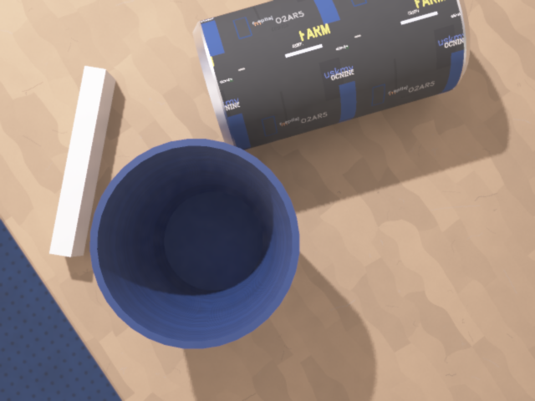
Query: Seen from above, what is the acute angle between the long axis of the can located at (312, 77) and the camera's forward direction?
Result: approx. 75°
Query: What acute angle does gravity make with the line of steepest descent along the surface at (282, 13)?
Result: approx. 60°
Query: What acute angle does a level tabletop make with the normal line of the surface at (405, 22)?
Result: approx. 84°
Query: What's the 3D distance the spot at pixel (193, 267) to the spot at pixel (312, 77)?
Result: approx. 121 mm
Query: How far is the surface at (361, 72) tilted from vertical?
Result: approx. 54°
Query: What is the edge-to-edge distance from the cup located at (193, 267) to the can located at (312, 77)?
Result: approx. 11 mm
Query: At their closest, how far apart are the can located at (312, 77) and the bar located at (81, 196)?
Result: approx. 51 mm
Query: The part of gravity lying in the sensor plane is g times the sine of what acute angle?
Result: approx. 4°
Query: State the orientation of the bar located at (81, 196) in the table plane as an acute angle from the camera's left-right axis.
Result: approx. 81°
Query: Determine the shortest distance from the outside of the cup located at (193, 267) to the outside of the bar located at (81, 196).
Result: approx. 37 mm
